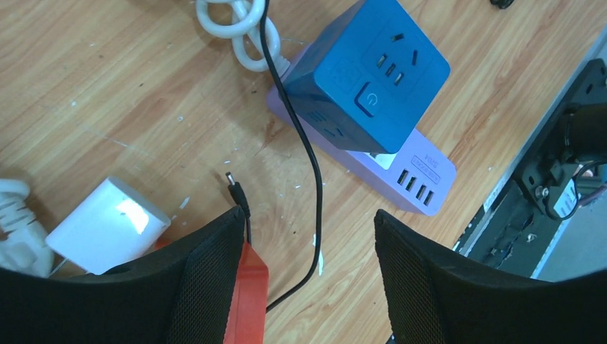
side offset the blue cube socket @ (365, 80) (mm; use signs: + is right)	26
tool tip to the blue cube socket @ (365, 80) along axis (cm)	4.5
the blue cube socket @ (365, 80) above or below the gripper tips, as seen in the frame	above
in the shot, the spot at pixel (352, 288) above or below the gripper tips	below
